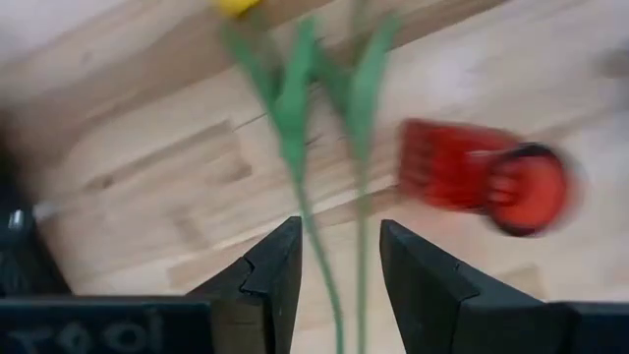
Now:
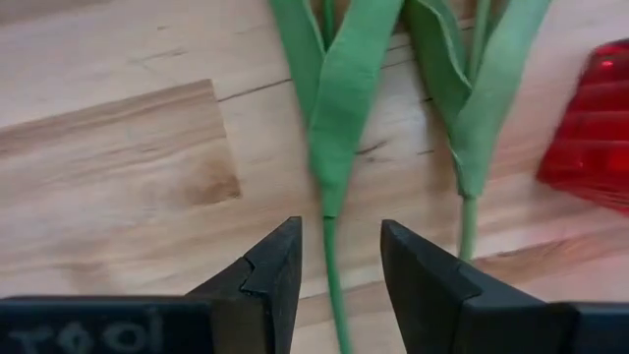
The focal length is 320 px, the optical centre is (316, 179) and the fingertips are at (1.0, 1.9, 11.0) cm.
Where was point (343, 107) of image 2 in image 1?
[291, 124]
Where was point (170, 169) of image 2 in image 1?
[217, 166]
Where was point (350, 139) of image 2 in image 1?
[299, 139]
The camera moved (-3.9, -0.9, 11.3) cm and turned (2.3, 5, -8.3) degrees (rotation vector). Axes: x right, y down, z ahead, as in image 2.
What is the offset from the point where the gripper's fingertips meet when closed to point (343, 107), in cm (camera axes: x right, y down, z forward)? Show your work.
In image 1: (291, 124)
Lens distortion: small
Corrected for the turn = (291, 124) rotated by (-2.3, -5, 8.3) degrees = (270, 132)
Parallax in x = 270 − 343 = -73 px
Pixels from centre = 270 − 316 = -46 px
Depth = (focal length × move right − pixels from centre × move ahead) ÷ parallax = (320 × (-3.9) − (-46) × 11.3) ÷ (-73) = (-1248 − (-519.8)) ÷ (-73) = -728.2 ÷ (-73) = 10.0 cm
Right of the camera = (x − centre x) × depth ÷ focal length = (343 − 316) × 10.0 ÷ 320 = 0.8 cm
Down from the camera = (y − centre y) × depth ÷ focal length = (107 − 179) × 10.0 ÷ 320 = -2.2 cm
From the fingertips = (right, down, depth) − fingertips = (0.8, -2.2, 10.0) − (1.0, 1.9, 11.0) = (-0.2, -4.1, -1.0) cm
Between the fingers? no
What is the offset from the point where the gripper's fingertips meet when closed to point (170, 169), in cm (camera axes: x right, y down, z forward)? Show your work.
In image 1: (217, 166)
Lens distortion: small
Corrected for the turn = (217, 166) rotated by (-2.3, -5, 8.3) degrees = (188, 162)
Parallax in x = 188 − 170 = 18 px
Pixels from centre = 188 − 316 = -128 px
Depth = (focal length × move right − pixels from centre × move ahead) ÷ parallax = (320 × (-3.9) − (-128) × 11.3) ÷ 18 = (-1248 − (-1446.4)) ÷ 18 = 198.4 ÷ 18 = 11.0 cm
Right of the camera = (x − centre x) × depth ÷ focal length = (170 − 316) × 11.0 ÷ 320 = -5.0 cm
Down from the camera = (y − centre y) × depth ÷ focal length = (169 − 179) × 11.0 ÷ 320 = -0.3 cm
From the fingertips = (right, down, depth) − fingertips = (-5.0, -0.3, 11.0) − (1.0, 1.9, 11.0) = (-6.0, -2.2, 0.0) cm
Between the fingers? no
